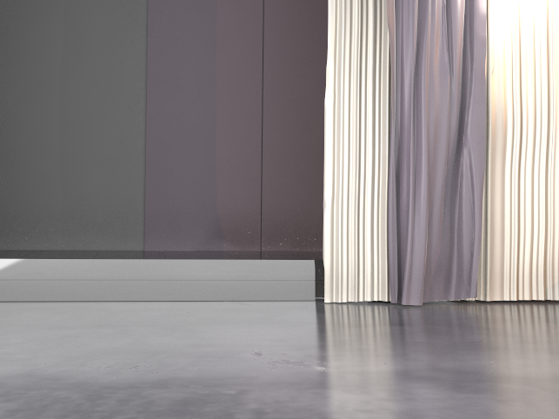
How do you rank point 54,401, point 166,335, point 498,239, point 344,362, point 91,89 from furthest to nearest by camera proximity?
1. point 91,89
2. point 498,239
3. point 166,335
4. point 344,362
5. point 54,401

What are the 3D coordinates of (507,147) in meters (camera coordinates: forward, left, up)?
(5.81, -1.68, 0.46)

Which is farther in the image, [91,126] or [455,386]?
[91,126]

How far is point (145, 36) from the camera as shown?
254 inches

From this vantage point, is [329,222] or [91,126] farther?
[91,126]

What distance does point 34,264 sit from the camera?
5.32m

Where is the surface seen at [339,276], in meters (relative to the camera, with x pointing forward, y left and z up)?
(5.55, -0.43, -0.48)

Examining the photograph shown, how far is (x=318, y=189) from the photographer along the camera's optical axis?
6727mm

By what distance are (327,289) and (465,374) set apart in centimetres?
234

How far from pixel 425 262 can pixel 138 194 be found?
247cm

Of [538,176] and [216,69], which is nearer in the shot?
[538,176]

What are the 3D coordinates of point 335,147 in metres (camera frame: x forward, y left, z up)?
(5.59, -0.40, 0.45)

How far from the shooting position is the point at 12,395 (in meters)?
2.70

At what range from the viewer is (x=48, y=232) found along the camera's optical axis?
6322 millimetres

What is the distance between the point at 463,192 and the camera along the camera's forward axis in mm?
5623

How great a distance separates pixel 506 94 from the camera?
5.81 metres

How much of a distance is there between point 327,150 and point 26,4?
9.39ft

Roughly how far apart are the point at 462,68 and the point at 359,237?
1.44 metres

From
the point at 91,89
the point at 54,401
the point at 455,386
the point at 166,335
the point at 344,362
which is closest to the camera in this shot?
the point at 54,401

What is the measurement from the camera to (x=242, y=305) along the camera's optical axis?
533 cm

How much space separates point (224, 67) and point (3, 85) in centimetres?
186

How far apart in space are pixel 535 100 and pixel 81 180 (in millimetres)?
3651

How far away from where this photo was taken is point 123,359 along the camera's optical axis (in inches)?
133
